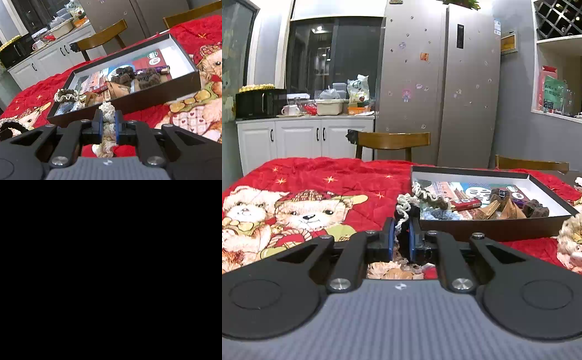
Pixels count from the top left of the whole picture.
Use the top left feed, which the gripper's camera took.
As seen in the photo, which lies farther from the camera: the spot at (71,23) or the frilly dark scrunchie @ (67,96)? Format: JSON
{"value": "spot at (71,23)"}
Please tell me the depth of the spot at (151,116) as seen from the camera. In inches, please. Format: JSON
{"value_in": 10.8}
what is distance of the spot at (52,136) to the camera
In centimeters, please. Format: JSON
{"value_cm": 8.3}
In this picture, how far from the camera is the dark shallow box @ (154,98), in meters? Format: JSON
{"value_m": 0.277}
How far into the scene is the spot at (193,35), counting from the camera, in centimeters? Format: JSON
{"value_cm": 42.2}
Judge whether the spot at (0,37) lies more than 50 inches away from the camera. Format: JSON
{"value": true}
